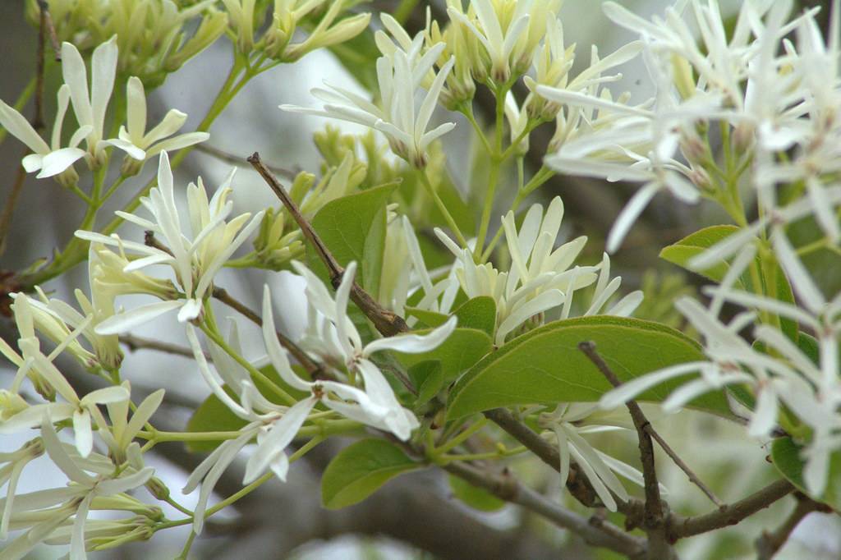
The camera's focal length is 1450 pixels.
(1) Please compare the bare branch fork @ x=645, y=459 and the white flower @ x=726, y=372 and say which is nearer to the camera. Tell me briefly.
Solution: The white flower is nearer the lens.
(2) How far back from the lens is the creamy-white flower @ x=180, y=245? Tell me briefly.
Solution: 10.7 inches.
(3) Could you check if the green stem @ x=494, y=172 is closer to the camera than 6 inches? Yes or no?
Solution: No
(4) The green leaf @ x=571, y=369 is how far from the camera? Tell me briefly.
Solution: Roughly 10.5 inches from the viewpoint.
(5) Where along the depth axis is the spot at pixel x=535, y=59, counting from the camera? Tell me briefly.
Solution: About 11.8 inches.
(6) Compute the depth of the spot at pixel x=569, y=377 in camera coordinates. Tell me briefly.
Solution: I'd say 10.5 inches.
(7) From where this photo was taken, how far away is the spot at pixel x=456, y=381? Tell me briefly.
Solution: The spot at pixel x=456, y=381 sits about 11.1 inches away.
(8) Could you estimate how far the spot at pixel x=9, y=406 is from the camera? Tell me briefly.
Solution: I'd estimate 10.5 inches.
